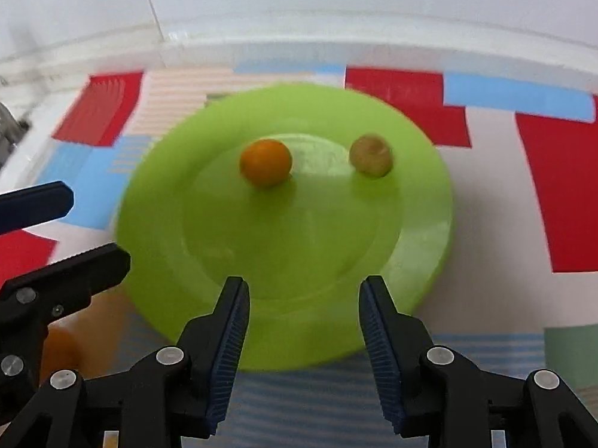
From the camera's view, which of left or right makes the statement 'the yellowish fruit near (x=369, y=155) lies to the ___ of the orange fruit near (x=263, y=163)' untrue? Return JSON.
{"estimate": "left"}
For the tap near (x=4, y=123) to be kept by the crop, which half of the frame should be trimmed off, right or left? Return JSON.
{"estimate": "right"}
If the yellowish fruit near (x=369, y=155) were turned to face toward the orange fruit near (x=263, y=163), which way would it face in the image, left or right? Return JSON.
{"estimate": "left"}
